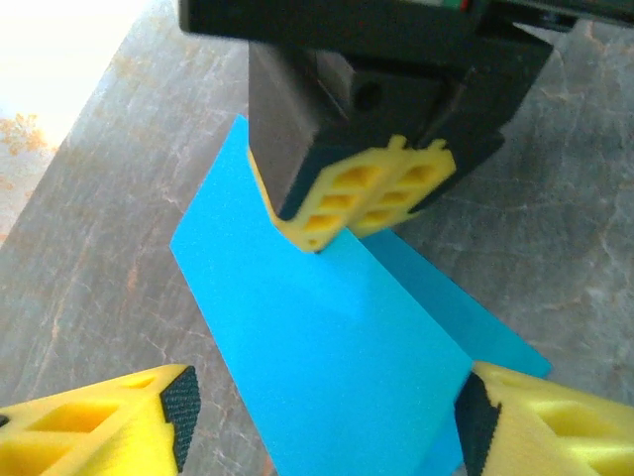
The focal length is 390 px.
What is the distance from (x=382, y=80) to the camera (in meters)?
0.07

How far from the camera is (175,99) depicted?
1.063 ft

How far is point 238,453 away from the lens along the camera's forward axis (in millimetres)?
163

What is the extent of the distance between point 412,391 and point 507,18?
8.1cm

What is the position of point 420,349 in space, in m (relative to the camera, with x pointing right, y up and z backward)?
(0.026, -0.026, -0.092)

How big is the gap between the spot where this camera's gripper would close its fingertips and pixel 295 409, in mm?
41

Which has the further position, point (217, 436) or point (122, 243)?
point (122, 243)

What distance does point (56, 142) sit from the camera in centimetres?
51.1

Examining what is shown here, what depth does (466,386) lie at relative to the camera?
82 millimetres

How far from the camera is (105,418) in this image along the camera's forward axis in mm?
73

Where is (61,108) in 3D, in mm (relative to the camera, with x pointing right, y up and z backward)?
(-323, 168, -498)

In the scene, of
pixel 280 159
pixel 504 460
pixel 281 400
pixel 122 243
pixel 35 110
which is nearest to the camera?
pixel 504 460

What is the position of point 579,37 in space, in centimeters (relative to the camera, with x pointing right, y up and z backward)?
(9.2, 7.0, -13.3)

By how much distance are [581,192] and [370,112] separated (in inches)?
3.31

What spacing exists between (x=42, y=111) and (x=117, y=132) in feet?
0.62

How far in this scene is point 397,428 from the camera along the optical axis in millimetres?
98

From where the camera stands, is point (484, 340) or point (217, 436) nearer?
point (484, 340)

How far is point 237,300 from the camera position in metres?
0.17

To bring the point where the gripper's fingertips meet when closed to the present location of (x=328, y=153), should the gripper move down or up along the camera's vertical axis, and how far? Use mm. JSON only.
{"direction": "up", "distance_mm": 52}

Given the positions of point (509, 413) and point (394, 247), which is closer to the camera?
point (509, 413)

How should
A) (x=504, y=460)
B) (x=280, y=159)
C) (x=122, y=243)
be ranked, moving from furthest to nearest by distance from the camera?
(x=122, y=243) → (x=280, y=159) → (x=504, y=460)

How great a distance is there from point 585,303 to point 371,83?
8.9 cm

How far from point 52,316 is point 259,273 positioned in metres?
0.27

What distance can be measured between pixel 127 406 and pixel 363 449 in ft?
0.21

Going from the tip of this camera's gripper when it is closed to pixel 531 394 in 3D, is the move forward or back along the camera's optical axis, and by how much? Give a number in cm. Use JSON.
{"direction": "back", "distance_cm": 2.3}

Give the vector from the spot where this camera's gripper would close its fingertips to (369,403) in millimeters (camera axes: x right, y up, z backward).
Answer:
(14, -10, -11)

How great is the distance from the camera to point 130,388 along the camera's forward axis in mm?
79
